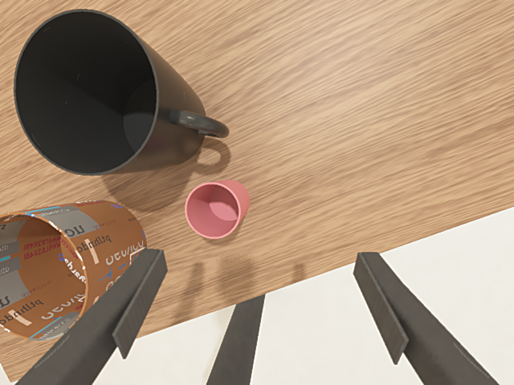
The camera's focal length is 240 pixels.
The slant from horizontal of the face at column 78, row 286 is 86 deg.
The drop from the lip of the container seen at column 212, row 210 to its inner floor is 51 millimetres.
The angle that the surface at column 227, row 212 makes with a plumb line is 90 deg.
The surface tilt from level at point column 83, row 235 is 90 deg.
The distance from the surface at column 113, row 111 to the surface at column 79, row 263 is 170 millimetres.
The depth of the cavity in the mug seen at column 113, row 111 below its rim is 94 millimetres.
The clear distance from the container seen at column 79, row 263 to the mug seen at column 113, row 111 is 49 millimetres.
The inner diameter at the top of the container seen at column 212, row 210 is 42 millimetres.
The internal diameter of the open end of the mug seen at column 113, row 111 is 94 millimetres.
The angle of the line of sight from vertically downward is 10 deg.
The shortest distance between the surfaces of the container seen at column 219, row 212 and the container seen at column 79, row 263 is 76 millimetres.
